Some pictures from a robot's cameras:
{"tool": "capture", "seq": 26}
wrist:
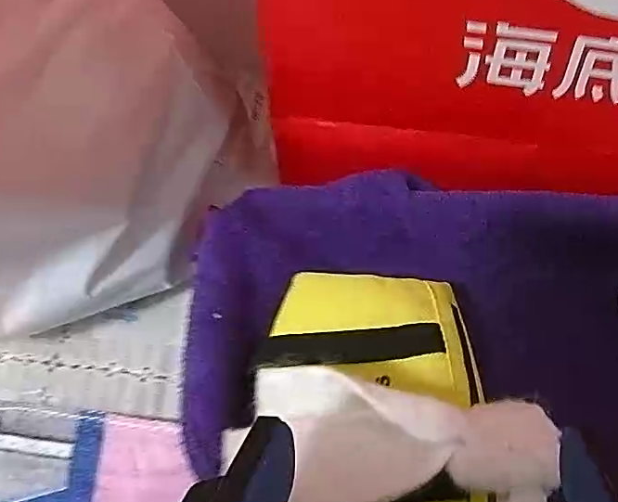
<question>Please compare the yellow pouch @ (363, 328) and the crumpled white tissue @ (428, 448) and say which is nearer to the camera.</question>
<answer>The crumpled white tissue is in front.</answer>
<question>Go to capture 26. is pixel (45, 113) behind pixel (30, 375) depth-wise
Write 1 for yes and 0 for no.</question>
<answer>0</answer>
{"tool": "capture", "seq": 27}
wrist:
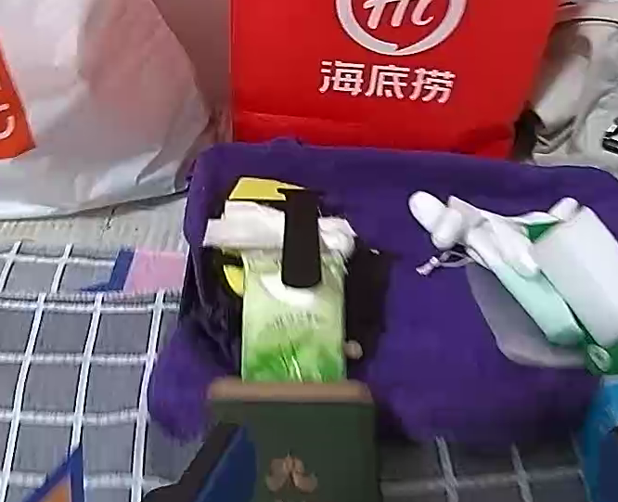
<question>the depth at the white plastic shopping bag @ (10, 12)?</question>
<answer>It's 0.263 m away.</answer>
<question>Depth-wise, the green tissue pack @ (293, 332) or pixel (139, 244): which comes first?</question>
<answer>The closer one is the green tissue pack @ (293, 332).</answer>
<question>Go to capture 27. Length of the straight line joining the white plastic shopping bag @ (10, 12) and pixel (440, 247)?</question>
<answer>About 0.300 m, straight-line.</answer>
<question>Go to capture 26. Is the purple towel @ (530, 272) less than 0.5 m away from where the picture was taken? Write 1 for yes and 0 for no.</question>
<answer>1</answer>
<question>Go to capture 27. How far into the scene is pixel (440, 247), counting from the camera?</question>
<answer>Looks like 0.361 m.</answer>
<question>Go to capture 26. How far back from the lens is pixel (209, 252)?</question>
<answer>It's roughly 0.193 m from the lens.</answer>
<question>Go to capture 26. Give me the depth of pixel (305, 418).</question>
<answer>Maybe 0.147 m.</answer>
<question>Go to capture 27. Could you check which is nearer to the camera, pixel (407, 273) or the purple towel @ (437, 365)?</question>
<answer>the purple towel @ (437, 365)</answer>
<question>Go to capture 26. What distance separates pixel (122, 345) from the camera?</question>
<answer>It's about 0.215 m away.</answer>
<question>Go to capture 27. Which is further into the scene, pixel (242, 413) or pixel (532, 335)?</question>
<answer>Pixel (532, 335) is further away.</answer>
